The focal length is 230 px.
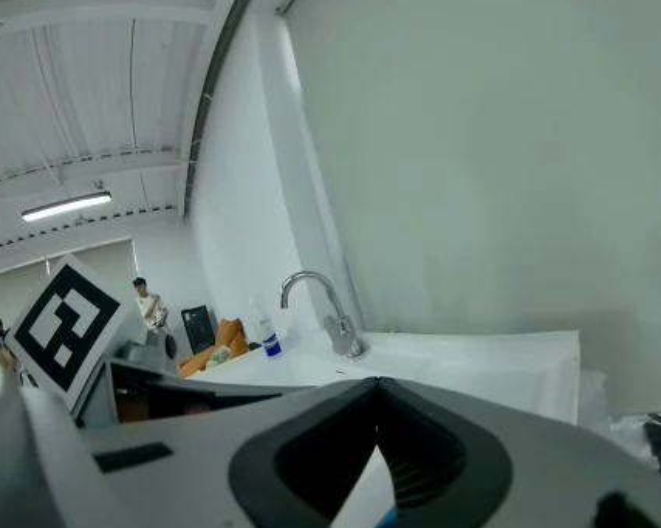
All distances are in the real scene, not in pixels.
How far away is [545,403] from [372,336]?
46.0cm

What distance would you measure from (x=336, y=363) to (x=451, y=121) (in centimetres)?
73.6

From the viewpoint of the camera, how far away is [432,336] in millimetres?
480

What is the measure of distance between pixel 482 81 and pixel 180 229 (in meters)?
4.695

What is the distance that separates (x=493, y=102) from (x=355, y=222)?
0.598 metres

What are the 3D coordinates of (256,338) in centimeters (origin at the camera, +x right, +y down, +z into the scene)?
(-55.7, 54.2, 169.4)

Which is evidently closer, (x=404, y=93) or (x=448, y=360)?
(x=448, y=360)

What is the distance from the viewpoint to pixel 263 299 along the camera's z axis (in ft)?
4.320

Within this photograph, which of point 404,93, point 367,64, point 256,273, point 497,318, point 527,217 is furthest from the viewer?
point 256,273

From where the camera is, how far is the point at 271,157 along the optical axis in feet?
3.052

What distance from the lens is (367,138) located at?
748 millimetres

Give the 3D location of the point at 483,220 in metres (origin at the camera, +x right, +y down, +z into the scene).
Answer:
(0.381, -0.112, 0.501)

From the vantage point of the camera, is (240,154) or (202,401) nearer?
(202,401)

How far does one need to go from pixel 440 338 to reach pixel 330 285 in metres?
0.306

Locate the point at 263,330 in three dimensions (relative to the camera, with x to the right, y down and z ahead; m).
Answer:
(-0.252, 0.245, 0.862)

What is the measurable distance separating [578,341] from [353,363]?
1.641 feet

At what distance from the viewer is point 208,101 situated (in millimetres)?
1829

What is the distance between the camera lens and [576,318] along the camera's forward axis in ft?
1.142

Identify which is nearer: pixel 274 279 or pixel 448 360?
pixel 448 360

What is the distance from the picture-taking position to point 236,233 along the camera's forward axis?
1517 millimetres

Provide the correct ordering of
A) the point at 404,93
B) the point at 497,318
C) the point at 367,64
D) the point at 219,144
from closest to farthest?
the point at 497,318
the point at 404,93
the point at 367,64
the point at 219,144

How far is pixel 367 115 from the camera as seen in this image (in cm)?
72.8

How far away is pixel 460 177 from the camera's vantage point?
52.7 centimetres
